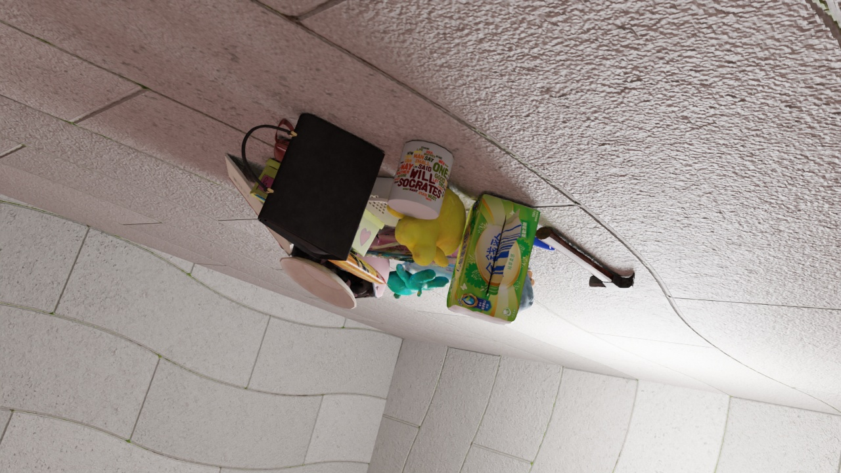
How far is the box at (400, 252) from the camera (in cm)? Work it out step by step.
Opposite edges: (373, 239), (456, 256)
True size ≈ 16.9 cm
Apparent size = √((456 − 373)² + (256 − 239)²) = 85 px
Focal length ≈ 600 px
Depth = focal length × true size ÷ apparent size = 600 × 16.9 ÷ 85 = 119.3 cm
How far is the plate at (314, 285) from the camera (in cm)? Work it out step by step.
Opposite edges: (280, 259), (356, 305)
True size ≈ 19.0 cm
Apparent size = √((356 − 280)² + (305 − 259)²) = 89 px
Depth = focal length × true size ÷ apparent size = 600 × 19.0 ÷ 89 = 128.1 cm
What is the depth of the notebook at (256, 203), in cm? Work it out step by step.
Opposite edges: (226, 154), (287, 254)
True size ≈ 23.3 cm
Apparent size = √((287 − 226)² + (254 − 154)²) = 117 px
Depth = focal length × true size ÷ apparent size = 600 × 23.3 ÷ 117 = 119.5 cm
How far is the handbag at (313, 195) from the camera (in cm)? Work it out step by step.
Opposite edges: (347, 131), (296, 247)
True size ≈ 18.0 cm
Apparent size = √((347 − 296)² + (247 − 131)²) = 127 px
Depth = focal length × true size ÷ apparent size = 600 × 18.0 ÷ 127 = 85.0 cm
